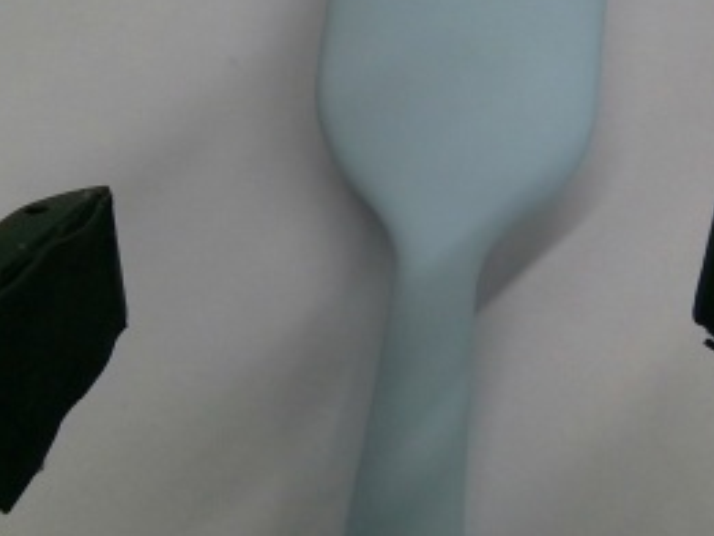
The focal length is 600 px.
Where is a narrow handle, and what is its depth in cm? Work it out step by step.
Location: (408, 477)
Edge pixels: (377, 394), (470, 399)
Span in pixels = sqrt((470 - 377)**2 + (399 - 394)**2) = 93 px
True span ~ 2.2 cm
Depth = focal length * true span / span in pixels = 600 * 2.2 / 93 = 14.2 cm
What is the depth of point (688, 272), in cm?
17.6
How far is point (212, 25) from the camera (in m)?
0.187
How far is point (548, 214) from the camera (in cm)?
17.8
